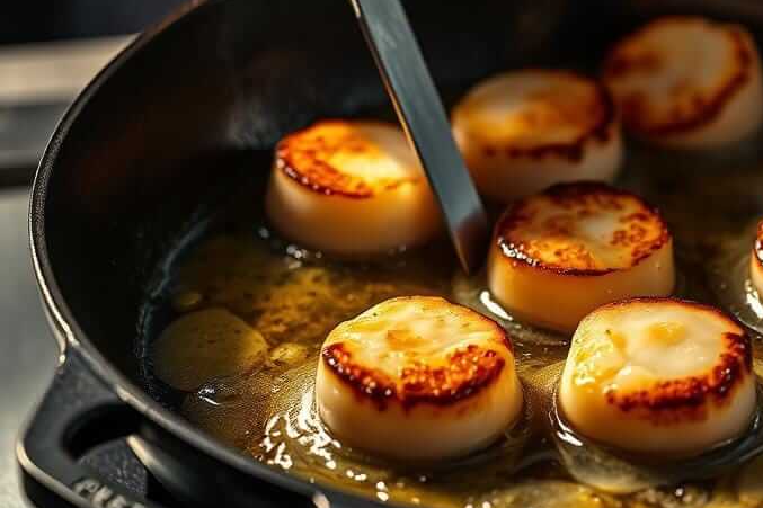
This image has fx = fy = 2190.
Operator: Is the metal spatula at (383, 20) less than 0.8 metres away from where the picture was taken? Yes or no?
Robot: yes
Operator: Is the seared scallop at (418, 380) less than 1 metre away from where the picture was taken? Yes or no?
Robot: yes
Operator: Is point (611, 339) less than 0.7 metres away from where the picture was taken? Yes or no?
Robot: yes
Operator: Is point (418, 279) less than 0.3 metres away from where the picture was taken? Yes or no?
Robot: no
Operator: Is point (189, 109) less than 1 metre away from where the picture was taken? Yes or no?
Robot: yes
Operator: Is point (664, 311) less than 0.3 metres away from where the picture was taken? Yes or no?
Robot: no
